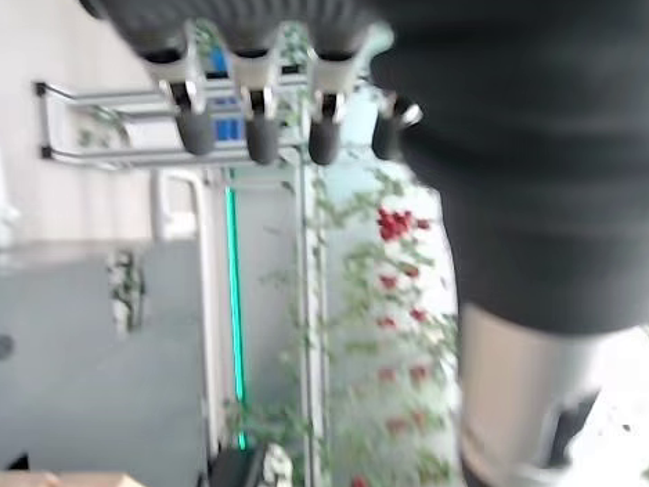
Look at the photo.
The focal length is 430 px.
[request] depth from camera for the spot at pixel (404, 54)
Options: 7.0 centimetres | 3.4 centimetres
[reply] 7.0 centimetres
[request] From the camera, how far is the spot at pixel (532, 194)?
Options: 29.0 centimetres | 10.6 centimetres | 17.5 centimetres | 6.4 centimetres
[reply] 6.4 centimetres
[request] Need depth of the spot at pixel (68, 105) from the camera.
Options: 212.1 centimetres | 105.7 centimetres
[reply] 105.7 centimetres
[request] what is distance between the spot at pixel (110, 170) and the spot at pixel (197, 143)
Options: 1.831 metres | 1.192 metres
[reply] 1.192 metres
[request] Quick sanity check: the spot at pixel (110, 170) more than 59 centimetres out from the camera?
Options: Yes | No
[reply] Yes
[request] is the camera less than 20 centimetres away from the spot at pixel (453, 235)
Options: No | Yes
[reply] Yes
